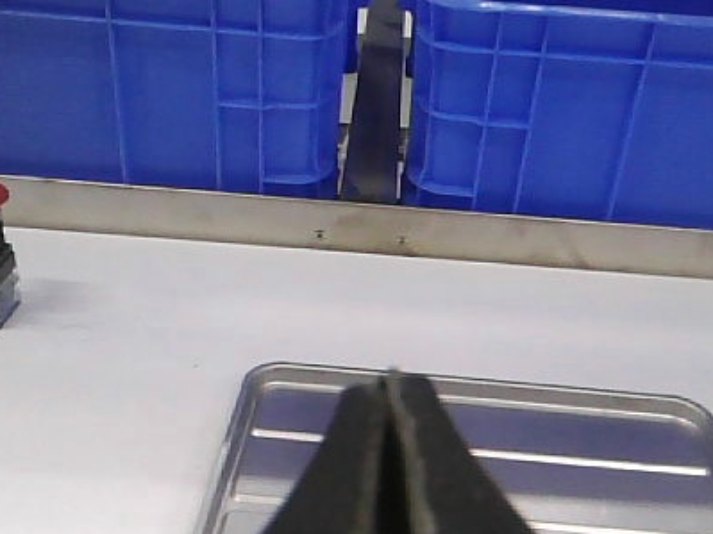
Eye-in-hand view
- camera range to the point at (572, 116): 22.0 inches
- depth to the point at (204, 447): 16.6 inches
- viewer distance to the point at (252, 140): 22.9 inches
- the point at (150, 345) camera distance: 19.4 inches
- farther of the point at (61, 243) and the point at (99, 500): the point at (61, 243)
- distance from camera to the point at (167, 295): 21.3 inches
